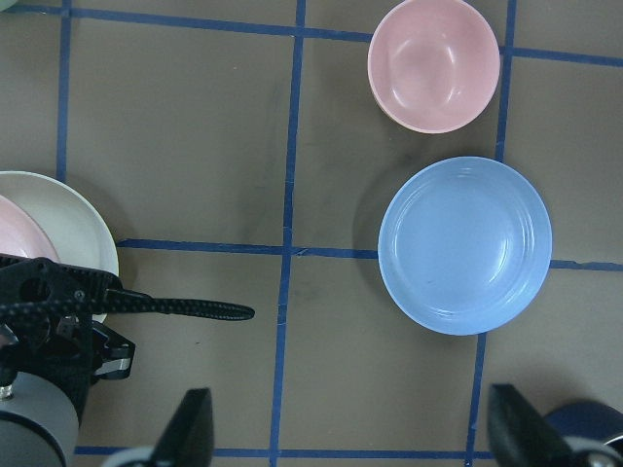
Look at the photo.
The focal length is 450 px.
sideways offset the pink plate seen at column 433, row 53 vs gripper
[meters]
0.119 m right

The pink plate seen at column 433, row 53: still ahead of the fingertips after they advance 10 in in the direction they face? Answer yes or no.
Yes

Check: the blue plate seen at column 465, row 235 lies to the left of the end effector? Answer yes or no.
No

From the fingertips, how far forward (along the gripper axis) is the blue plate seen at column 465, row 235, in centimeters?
36.9 cm

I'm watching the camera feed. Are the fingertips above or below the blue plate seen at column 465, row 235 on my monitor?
Below

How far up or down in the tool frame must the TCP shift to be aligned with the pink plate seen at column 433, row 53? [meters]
0.217 m up

